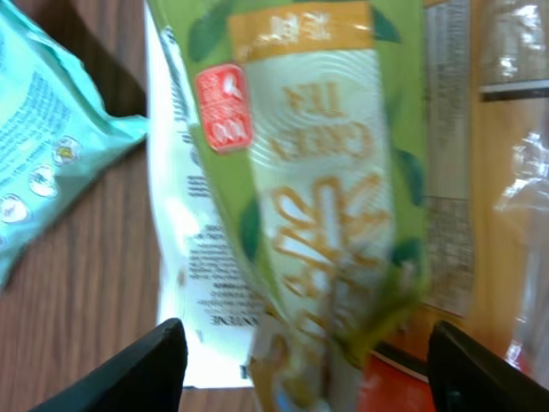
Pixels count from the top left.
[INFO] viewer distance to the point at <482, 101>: 8.5 cm
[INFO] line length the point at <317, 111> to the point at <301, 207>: 1.8 cm
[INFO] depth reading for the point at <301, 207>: 7.1 cm
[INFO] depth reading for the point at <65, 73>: 14.2 cm
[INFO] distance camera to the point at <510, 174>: 8.5 cm
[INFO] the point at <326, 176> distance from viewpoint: 7.0 cm
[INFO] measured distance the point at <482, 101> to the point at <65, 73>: 14.0 cm
